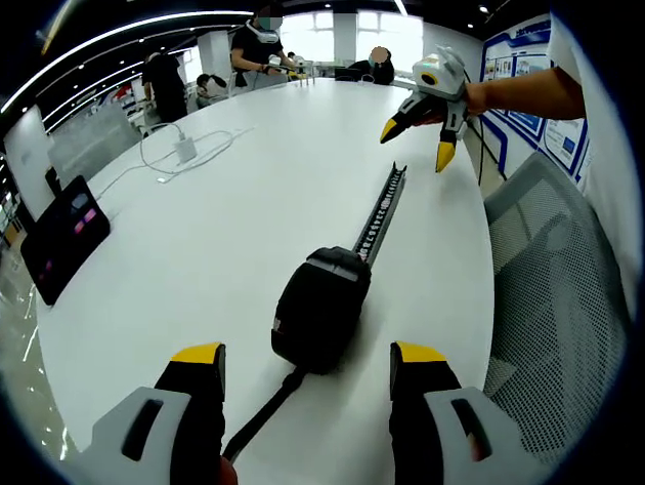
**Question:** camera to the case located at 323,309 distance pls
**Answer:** 108 mm

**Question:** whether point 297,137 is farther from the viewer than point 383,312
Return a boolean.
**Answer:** true

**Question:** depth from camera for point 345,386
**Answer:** 147 mm

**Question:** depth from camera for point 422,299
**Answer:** 199 mm

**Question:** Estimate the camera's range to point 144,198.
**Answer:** 319 mm

